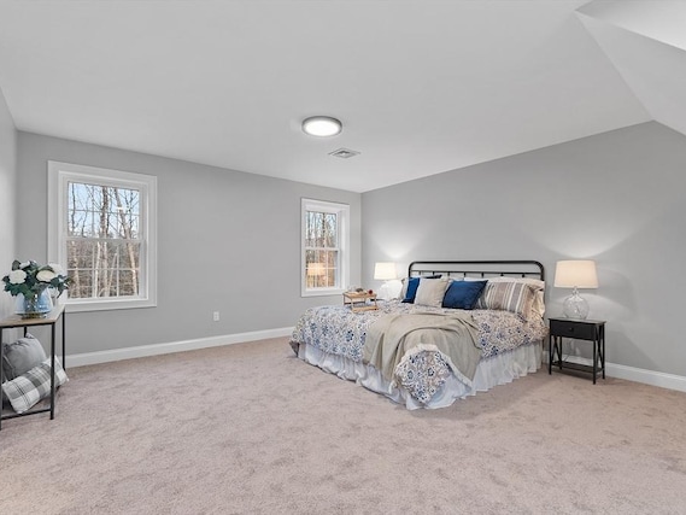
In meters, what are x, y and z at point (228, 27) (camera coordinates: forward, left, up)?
(2.20, 0.68, 1.37)

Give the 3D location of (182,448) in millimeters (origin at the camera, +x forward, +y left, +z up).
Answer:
(2310, 1006, -1195)

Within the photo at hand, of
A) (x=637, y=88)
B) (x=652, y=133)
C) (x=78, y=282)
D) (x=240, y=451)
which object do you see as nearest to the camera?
(x=240, y=451)

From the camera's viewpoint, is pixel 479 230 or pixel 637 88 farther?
pixel 479 230

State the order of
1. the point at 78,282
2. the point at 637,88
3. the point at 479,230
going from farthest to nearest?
the point at 479,230
the point at 78,282
the point at 637,88

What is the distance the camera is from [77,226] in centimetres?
428

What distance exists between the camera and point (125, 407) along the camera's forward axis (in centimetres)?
296

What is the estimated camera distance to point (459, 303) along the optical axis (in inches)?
171

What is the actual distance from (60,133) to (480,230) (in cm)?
511

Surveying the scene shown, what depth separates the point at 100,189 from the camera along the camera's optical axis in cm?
444

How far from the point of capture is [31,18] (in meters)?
2.15

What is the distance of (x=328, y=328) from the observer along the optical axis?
155 inches

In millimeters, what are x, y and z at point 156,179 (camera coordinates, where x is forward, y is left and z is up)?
(4672, 2373, 995)

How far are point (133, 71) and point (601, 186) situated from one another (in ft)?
14.7

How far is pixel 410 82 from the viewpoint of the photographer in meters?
2.86

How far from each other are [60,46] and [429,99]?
2681mm

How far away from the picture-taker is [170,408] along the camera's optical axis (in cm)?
294

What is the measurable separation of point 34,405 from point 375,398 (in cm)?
272

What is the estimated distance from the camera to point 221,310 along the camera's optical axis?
5228 millimetres

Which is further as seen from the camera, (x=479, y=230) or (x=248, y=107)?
(x=479, y=230)

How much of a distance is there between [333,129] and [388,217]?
2.94 meters

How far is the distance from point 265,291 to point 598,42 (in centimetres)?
475

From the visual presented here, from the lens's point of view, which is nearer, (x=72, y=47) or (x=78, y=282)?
(x=72, y=47)
